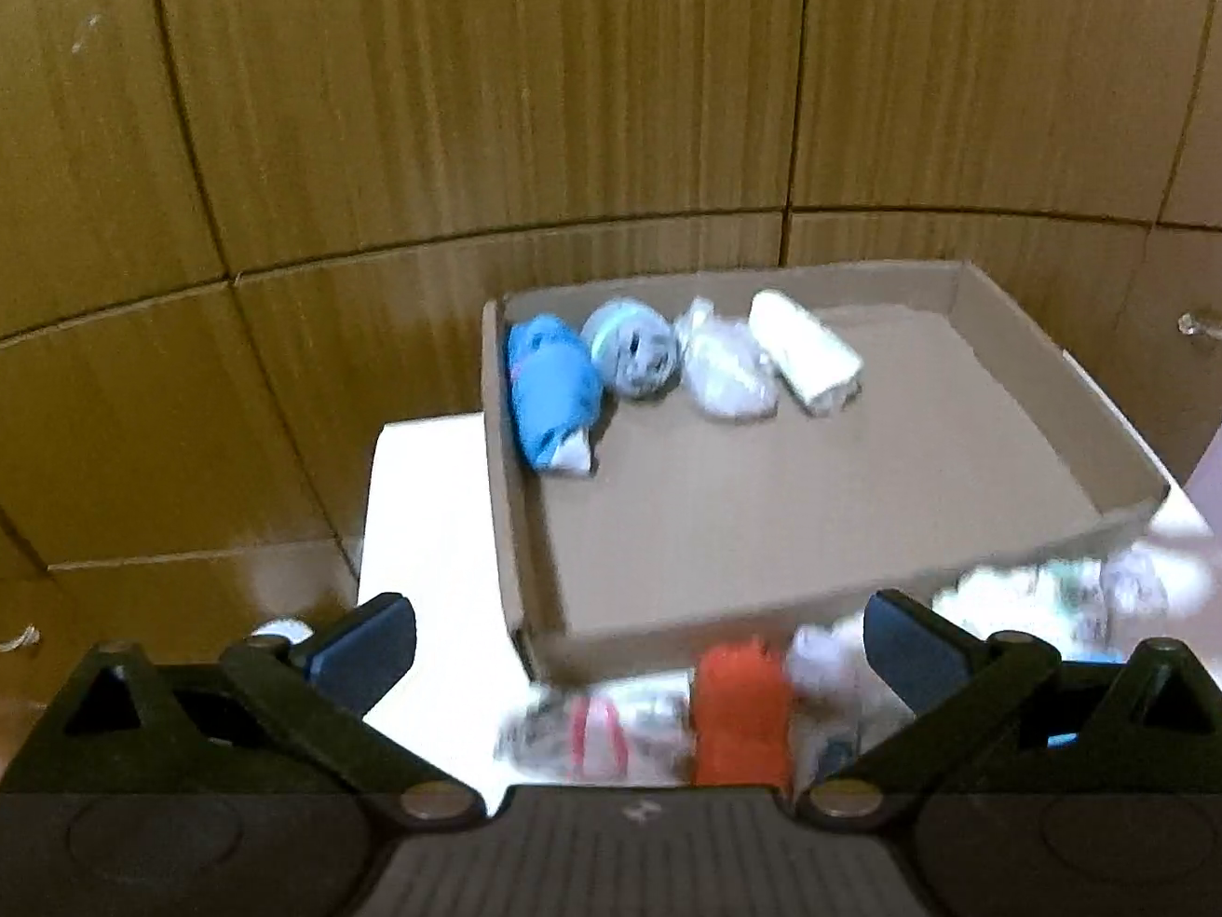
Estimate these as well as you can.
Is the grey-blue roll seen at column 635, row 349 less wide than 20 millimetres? No.
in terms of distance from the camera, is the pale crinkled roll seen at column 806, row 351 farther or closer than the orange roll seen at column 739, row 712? farther
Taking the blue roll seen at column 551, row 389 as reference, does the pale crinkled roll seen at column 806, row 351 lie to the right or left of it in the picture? right
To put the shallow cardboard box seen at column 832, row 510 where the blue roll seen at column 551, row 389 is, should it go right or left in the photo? left
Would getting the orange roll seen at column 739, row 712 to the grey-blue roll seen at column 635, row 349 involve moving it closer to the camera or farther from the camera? farther
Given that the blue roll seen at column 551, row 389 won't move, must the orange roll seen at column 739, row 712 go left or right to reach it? left
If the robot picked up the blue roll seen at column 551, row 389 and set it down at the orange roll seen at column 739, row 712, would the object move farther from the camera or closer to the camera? closer
